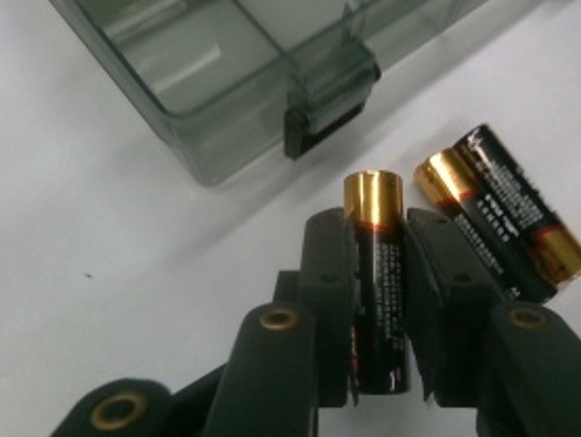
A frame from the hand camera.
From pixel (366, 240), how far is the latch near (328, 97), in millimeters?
35

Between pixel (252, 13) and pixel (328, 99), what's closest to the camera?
pixel (328, 99)

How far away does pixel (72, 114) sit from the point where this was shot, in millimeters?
138

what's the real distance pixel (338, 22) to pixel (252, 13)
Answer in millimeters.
58

